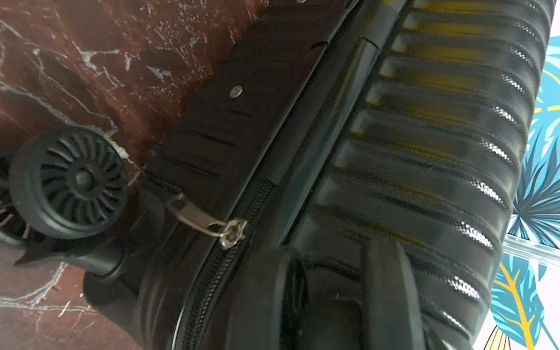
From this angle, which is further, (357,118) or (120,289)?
(120,289)

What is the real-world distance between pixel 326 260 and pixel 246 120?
9.8 centimetres

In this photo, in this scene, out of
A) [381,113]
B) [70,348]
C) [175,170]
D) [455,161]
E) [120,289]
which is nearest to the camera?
[455,161]

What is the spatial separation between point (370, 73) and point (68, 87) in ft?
0.576

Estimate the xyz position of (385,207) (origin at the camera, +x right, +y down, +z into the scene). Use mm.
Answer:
(47, 13, 134)

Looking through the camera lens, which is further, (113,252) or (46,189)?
(113,252)

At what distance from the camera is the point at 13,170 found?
0.525ft

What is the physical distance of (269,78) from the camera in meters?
0.207

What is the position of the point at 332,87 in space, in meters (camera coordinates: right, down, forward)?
(0.029, -0.045, 0.168)

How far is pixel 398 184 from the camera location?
0.447ft

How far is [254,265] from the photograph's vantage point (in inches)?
2.97

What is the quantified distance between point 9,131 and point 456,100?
23.2 cm

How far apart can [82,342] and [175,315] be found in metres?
0.146

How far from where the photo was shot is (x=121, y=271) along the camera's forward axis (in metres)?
0.187

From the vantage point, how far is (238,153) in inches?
7.09

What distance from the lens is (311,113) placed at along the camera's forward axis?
166 millimetres

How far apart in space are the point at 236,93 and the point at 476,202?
0.533 feet

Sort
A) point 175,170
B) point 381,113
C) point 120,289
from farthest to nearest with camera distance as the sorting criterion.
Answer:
point 175,170 → point 120,289 → point 381,113

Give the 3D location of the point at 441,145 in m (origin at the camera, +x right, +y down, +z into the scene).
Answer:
(0.076, -0.013, 0.136)

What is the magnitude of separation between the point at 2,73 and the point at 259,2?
18.9 cm

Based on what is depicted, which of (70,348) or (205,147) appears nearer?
(205,147)

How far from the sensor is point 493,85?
5.57 inches

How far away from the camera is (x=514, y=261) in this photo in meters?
0.720
